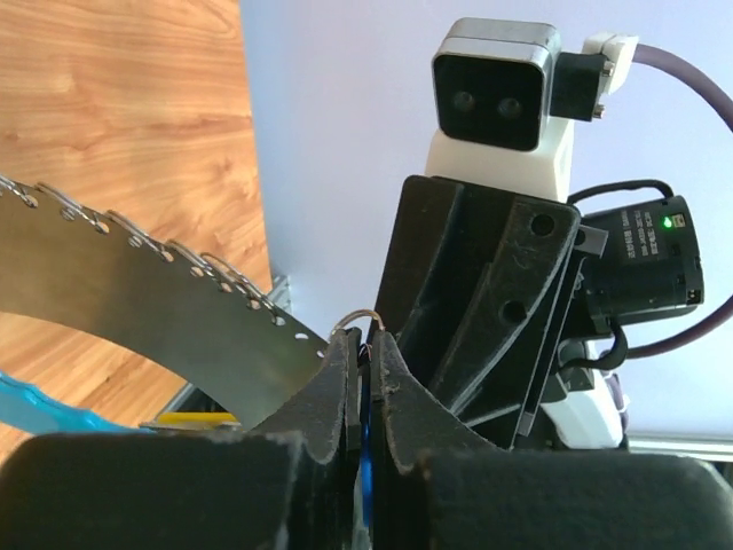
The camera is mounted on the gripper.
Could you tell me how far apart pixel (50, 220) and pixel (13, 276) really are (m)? 0.033
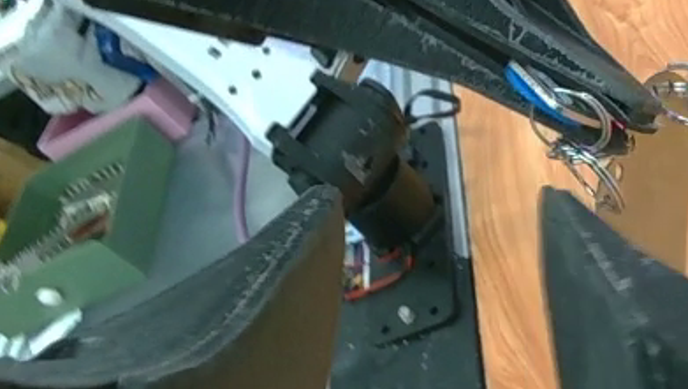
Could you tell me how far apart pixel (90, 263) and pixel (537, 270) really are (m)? 0.452
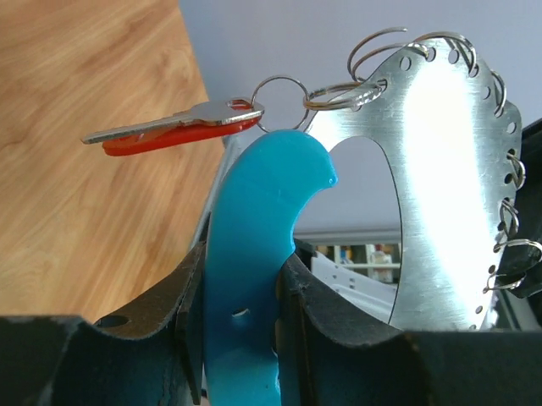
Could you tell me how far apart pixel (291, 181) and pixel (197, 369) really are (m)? 0.060
